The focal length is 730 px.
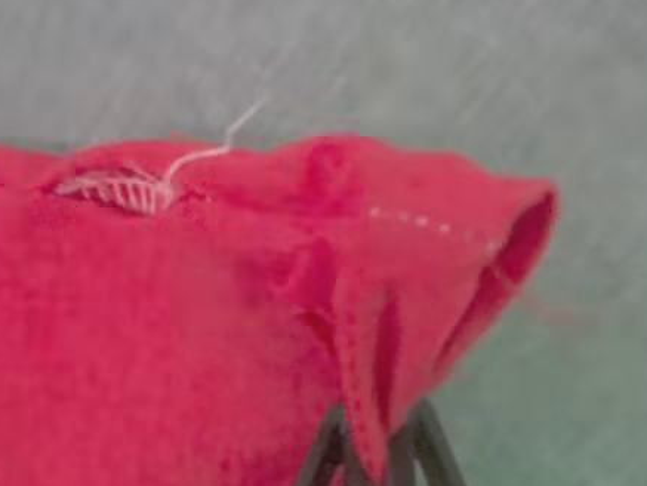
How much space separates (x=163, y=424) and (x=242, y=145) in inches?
2.25

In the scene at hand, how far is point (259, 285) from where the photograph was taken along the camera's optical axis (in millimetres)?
133

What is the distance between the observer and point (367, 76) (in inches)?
6.09

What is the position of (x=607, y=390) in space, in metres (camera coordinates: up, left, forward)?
(-0.029, -0.056, 0.139)

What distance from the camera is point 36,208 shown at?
0.453ft

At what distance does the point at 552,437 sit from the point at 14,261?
10.7 centimetres

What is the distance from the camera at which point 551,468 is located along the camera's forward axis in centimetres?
13.6

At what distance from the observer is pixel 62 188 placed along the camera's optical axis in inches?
5.48

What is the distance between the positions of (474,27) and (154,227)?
8.0 centimetres

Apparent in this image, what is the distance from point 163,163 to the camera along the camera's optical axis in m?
0.14

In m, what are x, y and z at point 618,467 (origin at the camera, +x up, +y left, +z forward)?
(-0.043, -0.057, 0.136)

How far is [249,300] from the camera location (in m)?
0.13

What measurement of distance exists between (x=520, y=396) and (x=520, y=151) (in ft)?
0.16

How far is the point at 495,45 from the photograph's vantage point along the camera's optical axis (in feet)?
0.51
